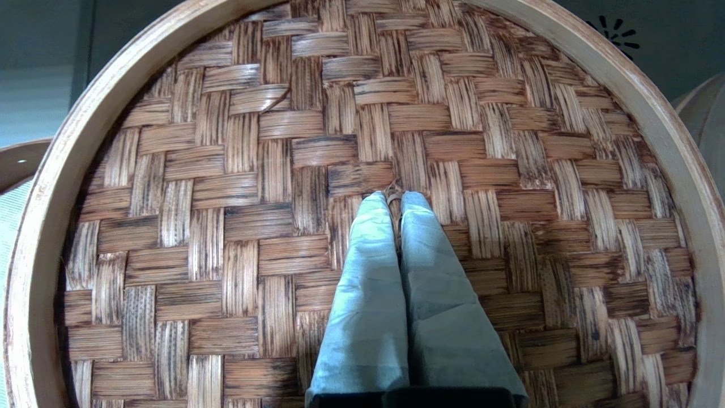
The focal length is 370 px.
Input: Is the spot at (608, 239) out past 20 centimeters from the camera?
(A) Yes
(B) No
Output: (B)
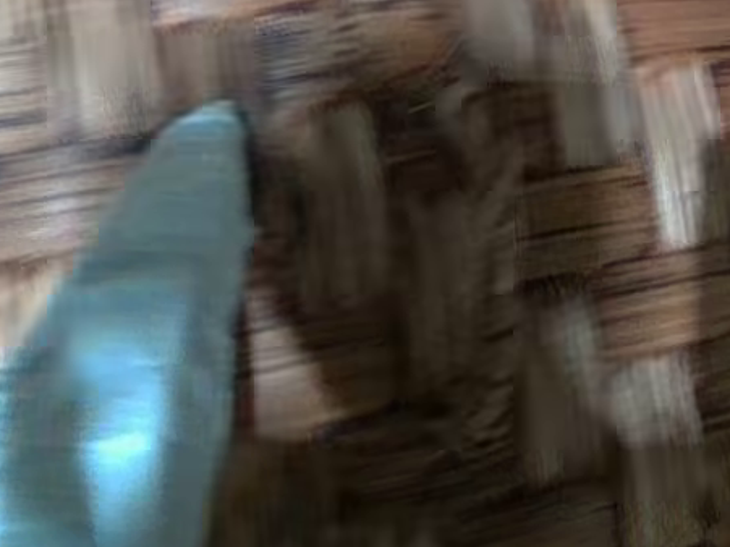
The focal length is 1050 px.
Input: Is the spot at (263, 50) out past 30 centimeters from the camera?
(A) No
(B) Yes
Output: (A)
